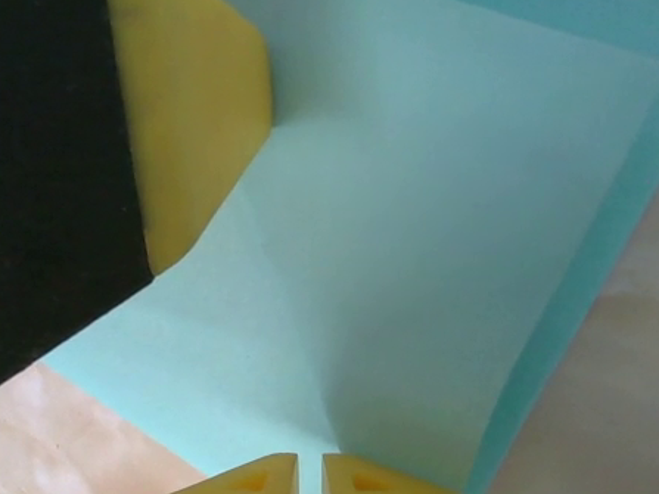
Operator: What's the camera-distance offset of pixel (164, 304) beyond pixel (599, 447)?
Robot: 3.1 cm.
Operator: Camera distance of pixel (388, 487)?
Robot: 7.7 cm.
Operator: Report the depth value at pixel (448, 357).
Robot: 9.1 cm.
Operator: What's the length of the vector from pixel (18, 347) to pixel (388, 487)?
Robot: 5.1 cm.
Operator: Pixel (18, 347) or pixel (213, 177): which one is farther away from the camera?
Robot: Pixel (213, 177).
